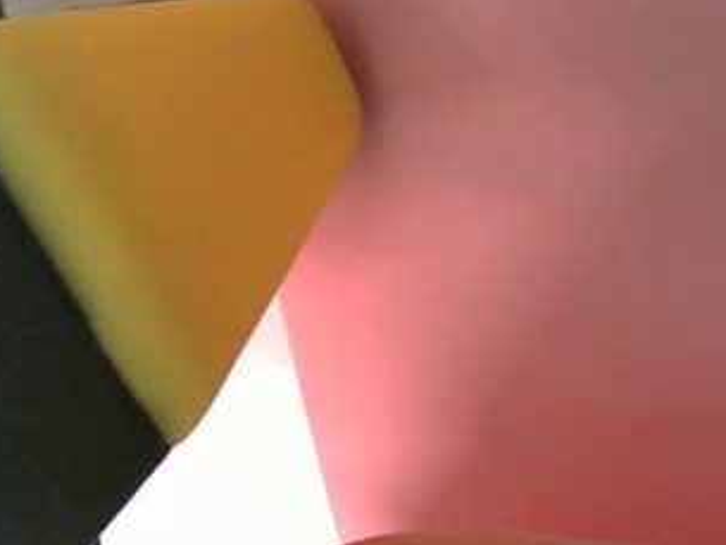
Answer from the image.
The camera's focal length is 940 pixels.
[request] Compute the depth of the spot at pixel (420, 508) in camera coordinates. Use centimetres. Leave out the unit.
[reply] 10.7
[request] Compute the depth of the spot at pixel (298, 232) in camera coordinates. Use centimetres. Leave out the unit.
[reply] 8.2
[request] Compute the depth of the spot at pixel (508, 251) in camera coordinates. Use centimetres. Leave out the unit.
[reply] 8.9
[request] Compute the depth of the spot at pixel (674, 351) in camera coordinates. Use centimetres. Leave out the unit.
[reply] 8.1
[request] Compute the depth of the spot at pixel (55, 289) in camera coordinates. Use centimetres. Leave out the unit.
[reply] 6.6
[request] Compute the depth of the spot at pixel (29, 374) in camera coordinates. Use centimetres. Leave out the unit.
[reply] 6.6
